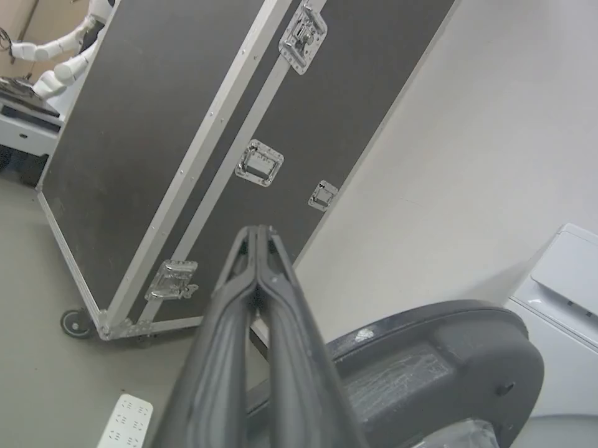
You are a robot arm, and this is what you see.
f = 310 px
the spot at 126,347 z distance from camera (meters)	0.971
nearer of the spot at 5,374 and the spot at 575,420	spot at 575,420
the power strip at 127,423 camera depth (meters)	0.730
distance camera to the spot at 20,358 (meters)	0.727
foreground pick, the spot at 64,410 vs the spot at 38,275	spot at 64,410
